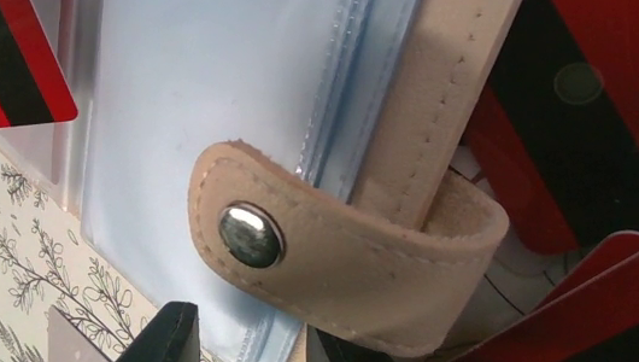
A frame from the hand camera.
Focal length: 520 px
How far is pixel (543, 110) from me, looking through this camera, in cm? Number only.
6.9
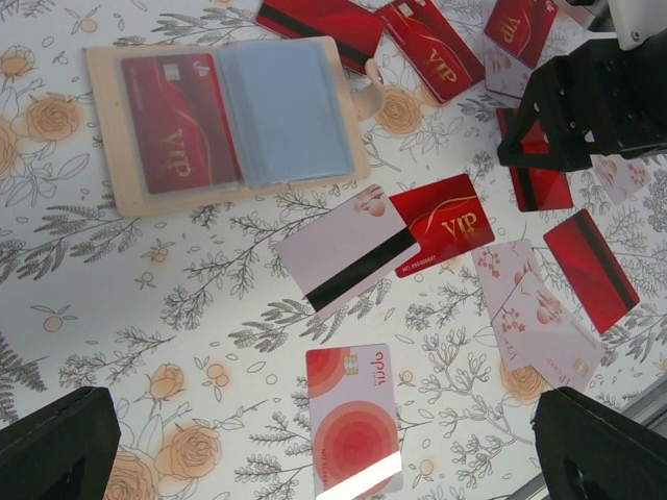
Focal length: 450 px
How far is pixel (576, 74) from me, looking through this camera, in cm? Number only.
26.5
